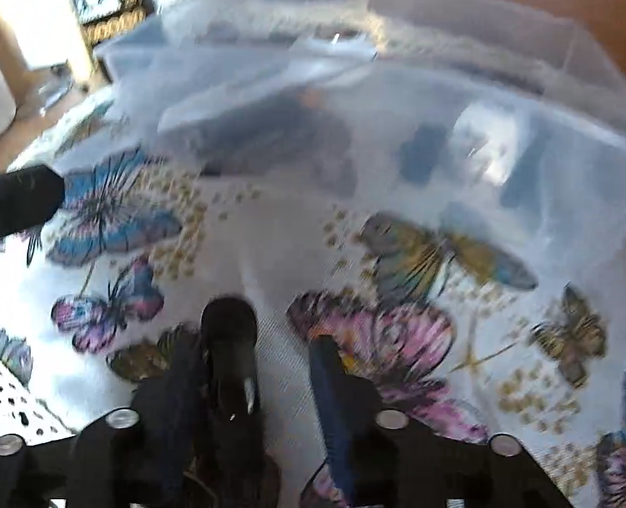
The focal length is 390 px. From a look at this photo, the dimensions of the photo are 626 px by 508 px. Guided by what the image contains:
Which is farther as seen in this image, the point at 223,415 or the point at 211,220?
the point at 211,220

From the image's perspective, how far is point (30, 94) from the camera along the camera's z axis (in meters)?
0.326

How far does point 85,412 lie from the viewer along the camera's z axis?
0.115m

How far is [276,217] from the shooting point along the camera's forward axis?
17.2 cm

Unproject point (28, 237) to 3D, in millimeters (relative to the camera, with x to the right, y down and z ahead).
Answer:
(-155, -9, 170)

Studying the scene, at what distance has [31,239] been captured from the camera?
0.559ft

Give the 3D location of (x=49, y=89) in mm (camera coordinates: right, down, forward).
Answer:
(-286, -188, 326)

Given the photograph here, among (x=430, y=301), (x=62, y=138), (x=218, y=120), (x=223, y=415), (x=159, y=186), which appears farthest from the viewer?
(x=62, y=138)

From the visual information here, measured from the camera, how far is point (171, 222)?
0.175m

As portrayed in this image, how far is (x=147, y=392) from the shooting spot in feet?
0.267

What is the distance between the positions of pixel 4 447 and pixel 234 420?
0.064 meters

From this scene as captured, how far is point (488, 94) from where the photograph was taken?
0.109 m

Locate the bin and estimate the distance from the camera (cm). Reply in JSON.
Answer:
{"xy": [388, 139], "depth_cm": 14.2}

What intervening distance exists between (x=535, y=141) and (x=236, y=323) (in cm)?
11.9

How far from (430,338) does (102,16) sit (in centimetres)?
33.3

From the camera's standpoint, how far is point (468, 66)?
0.883 ft

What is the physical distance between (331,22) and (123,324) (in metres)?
0.280

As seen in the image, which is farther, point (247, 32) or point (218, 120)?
point (247, 32)
